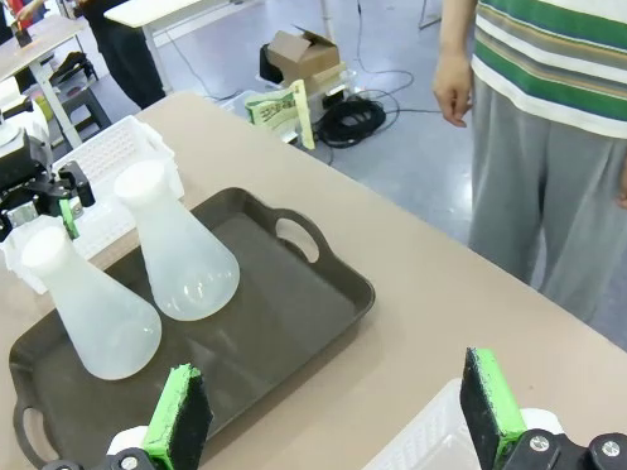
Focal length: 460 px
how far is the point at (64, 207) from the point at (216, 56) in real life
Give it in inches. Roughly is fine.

130 inches

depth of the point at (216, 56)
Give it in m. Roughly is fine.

3.34 meters

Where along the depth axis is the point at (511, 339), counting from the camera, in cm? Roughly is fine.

41 centimeters

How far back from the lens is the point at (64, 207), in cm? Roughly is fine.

39 centimeters

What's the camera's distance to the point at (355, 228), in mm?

553 millimeters

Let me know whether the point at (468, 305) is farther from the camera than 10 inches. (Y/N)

Y

